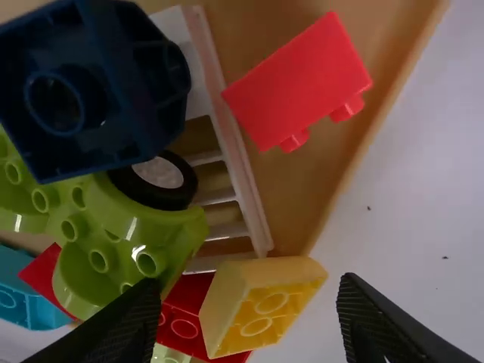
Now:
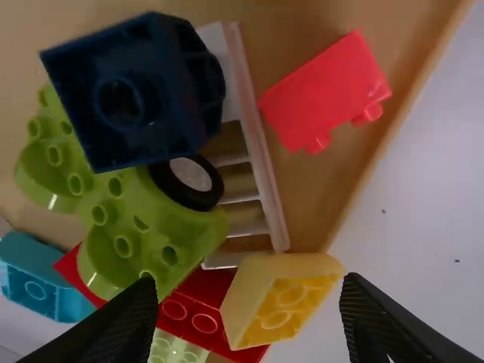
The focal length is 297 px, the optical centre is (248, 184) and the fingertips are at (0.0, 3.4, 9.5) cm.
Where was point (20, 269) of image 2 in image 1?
out of view
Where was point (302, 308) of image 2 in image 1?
[285, 313]
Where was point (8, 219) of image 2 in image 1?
out of view
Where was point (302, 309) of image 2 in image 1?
[285, 315]
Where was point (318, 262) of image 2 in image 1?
[299, 266]
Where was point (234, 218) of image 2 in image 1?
[211, 218]
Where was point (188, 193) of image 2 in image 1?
[157, 193]
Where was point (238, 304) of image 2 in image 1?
[214, 313]
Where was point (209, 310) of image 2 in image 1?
[188, 316]
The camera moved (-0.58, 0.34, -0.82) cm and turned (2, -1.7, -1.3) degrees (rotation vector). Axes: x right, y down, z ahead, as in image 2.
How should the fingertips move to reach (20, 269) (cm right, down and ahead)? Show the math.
Same point in image 1: out of view, so can't triangulate
Depth: about 15.7 cm
Right of the camera: about -12.2 cm
Down from the camera: about 4.6 cm
Offset = (right, down, depth) - fingertips = (-12.2, 4.6, 15.7) - (0.0, 3.4, 9.5) = (-12.2, 1.2, 6.2) cm
Is that point where the fingertips would close? no
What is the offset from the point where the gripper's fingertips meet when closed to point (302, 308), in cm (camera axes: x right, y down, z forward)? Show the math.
Same point in image 1: (285, 313)
Lens distortion: small
Corrected for the turn = (285, 313) rotated by (-2, 1.7, 1.3) degrees = (292, 327)
Disparity in y = 327 - 308 = 19 px
Pixels from centre = 327 - 184 = 143 px
Depth = (focal length * move down - pixels from centre * move ahead) / disparity = (297 * 0.34 - 143 * (-0.82)) / 19 = (100.98 - (-117.26)) / 19 = 218.24 / 19 = 11.5 cm
Right of the camera = (x - centre x) * depth / focal length = (302 - 248) * 11.5 / 297 = 2.1 cm
Down from the camera = (y - centre y) * depth / focal length = (308 - 184) * 11.5 / 297 = 4.8 cm
Offset = (right, down, depth) - fingertips = (2.1, 4.8, 11.5) - (0.0, 3.4, 9.5) = (2.1, 1.4, 2.0) cm
Is that point where the fingertips would close? no
